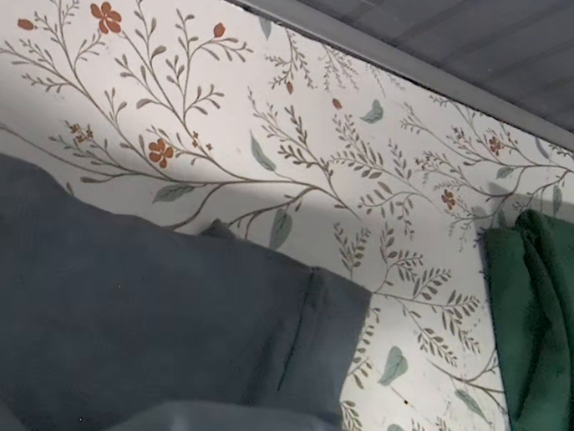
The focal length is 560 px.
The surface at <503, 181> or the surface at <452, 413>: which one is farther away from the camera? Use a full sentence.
Ranking the surface at <503, 181> and the surface at <452, 413> by depth, the farther comes out as the surface at <503, 181>.
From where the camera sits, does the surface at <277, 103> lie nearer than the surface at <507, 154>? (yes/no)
Yes.
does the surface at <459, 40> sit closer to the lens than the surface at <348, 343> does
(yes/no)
No.
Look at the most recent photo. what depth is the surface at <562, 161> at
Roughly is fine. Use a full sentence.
From the lens, the surface at <562, 161> is about 25 inches away.
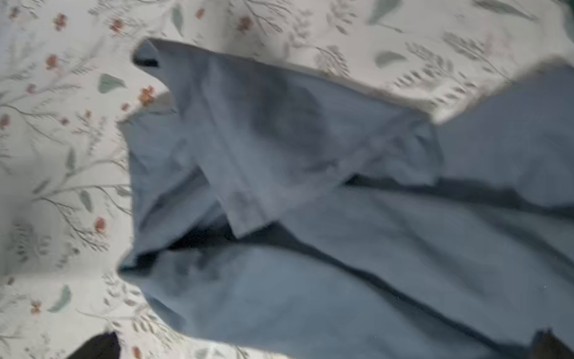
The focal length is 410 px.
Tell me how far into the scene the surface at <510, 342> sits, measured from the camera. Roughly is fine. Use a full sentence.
The surface at <510, 342> sits 9 inches from the camera.
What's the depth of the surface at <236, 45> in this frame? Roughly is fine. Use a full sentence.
The scene depth at the surface at <236, 45> is 14 inches.
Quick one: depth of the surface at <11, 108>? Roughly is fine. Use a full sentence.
The estimated depth of the surface at <11, 108> from the camera is 17 inches.
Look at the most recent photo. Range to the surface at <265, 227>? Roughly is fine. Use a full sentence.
The picture puts the surface at <265, 227> at a depth of 12 inches.
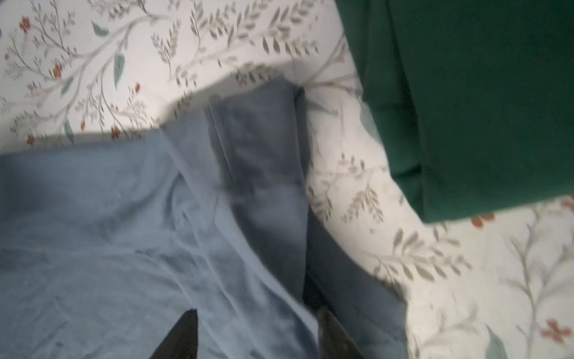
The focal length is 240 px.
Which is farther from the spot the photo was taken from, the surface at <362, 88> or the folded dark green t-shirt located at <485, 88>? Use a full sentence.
Of the surface at <362, 88> and the folded dark green t-shirt located at <485, 88>, the more distant from the viewpoint is the surface at <362, 88>.
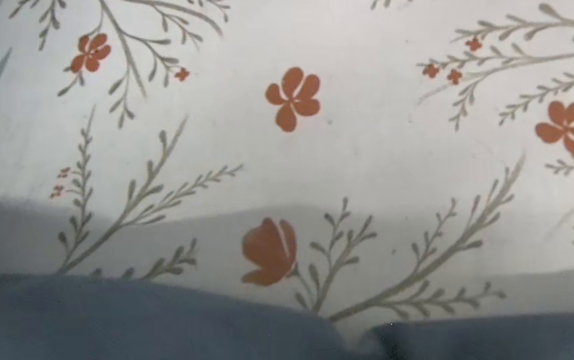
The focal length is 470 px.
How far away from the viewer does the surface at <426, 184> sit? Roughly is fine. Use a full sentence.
The depth of the surface at <426, 184> is 5 inches.
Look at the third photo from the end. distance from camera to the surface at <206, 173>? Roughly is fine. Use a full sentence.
The surface at <206, 173> appears at a camera distance of 11 inches.
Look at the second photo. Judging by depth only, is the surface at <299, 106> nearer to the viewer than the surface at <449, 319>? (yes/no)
No.
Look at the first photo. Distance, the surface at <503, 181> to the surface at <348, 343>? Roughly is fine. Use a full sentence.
The 3D distance between the surface at <503, 181> and the surface at <348, 343> comes to 11 inches.
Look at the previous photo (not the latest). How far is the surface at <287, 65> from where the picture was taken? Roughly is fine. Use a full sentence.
From where the picture was taken, the surface at <287, 65> is about 8 inches away.
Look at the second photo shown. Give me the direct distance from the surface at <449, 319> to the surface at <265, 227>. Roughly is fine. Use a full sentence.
The 3D distance between the surface at <449, 319> and the surface at <265, 227> comes to 5 inches.
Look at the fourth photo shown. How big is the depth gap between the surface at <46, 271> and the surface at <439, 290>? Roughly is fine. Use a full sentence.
The camera's distance to the surface at <46, 271> is greater than its distance to the surface at <439, 290> by 2 inches.
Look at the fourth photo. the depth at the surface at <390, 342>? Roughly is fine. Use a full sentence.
The depth of the surface at <390, 342> is 4 inches.
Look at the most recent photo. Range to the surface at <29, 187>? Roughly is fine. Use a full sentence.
The distance from the camera to the surface at <29, 187> comes out to 6 inches.
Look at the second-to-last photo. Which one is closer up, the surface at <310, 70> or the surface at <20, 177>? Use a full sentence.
In the comparison between the surface at <310, 70> and the surface at <20, 177>, the closer to the camera is the surface at <310, 70>.
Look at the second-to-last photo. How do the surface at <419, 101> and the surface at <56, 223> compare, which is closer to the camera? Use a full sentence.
Checking the surface at <419, 101> against the surface at <56, 223>, the one with less depth is the surface at <419, 101>.
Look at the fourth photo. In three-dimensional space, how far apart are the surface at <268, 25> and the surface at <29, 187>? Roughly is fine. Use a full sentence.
The straight-line distance between the surface at <268, 25> and the surface at <29, 187> is 3 inches.
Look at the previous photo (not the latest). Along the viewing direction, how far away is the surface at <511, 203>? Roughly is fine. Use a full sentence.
Looking through the camera, the surface at <511, 203> is about 5 inches away.
